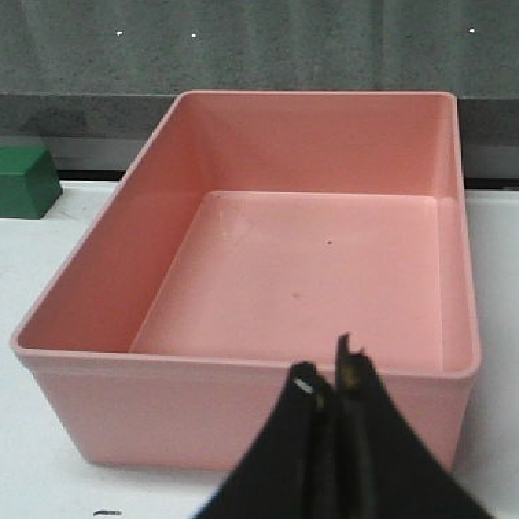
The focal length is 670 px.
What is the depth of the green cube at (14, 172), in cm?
64.3
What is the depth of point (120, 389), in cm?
36.1
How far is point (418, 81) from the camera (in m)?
0.627
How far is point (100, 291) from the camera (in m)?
0.443
